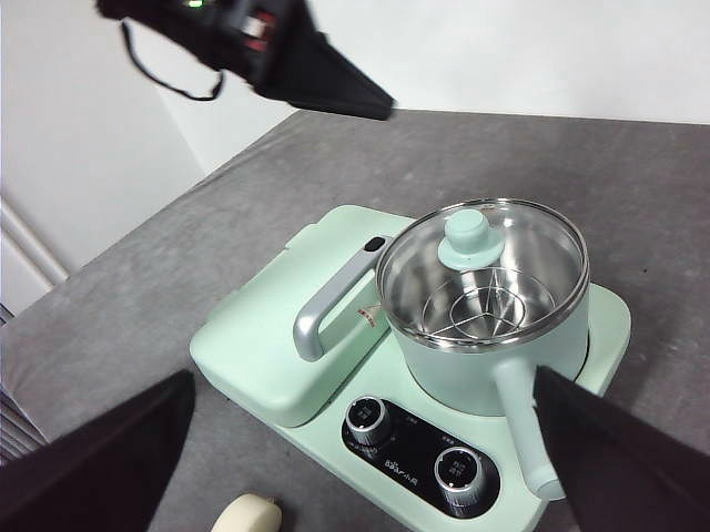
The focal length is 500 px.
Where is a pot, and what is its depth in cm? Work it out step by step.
Location: (484, 279)
Opposite edges: (435, 398), (547, 208)
Span in pixels = √((547 - 435)² + (398 - 208)²) = 221 px
Physical span ≈ 17.3 cm
Distance from the camera = focal length · physical span / span in pixels = 500 · 17.3 / 221 = 39.1 cm
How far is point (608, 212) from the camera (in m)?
0.586
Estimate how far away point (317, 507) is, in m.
0.425
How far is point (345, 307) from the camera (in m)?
0.452
